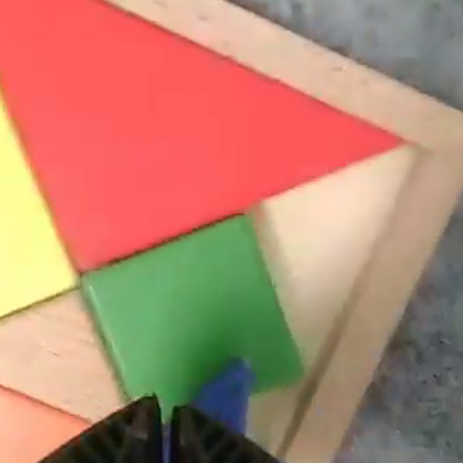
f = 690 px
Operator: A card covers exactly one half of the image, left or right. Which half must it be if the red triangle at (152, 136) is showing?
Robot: right
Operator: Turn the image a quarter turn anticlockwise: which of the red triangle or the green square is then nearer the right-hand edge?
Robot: the green square
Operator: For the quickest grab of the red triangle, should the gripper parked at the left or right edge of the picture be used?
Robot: left
